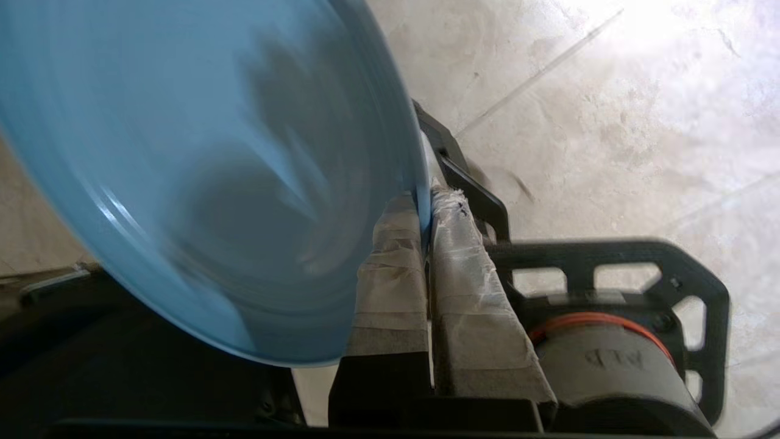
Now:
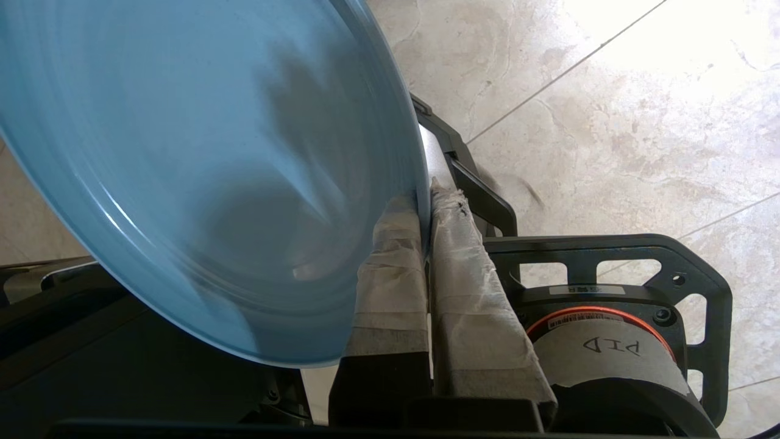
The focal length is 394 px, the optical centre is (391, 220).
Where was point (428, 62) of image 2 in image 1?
[414, 54]
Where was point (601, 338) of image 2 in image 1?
[602, 349]
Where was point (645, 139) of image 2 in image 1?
[633, 130]
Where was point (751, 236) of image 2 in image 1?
[736, 223]
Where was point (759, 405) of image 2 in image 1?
[743, 385]
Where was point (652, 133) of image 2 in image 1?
[640, 123]
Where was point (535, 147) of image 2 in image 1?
[524, 139]
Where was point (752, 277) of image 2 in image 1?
[736, 262]
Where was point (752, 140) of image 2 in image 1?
[738, 129]
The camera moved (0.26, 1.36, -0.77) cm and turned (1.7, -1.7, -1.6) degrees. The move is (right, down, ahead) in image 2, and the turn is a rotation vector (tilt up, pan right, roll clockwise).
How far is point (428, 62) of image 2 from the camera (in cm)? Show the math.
Same point in image 1: (414, 54)
Lens distortion: small
Corrected for the turn = (414, 54) rotated by (-1.7, 1.7, 1.6) degrees = (430, 68)
Shift in y = 68 - 62 = 6 px, too small to triangulate
Estimated depth: about 62.0 cm
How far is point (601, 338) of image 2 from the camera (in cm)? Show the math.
Same point in image 1: (602, 349)
Lens distortion: small
Corrected for the turn = (602, 349) rotated by (-1.7, 1.7, 1.6) degrees = (616, 371)
Shift in y = 371 - 338 = 33 px
Pixels from centre = 371 - 220 = 151 px
Depth = (focal length * move down - pixels from centre * move ahead) / shift = (394 * 1.36 - 151 * (-0.77)) / 33 = (535.84 - (-116.27)) / 33 = 652.11 / 33 = 19.8 cm
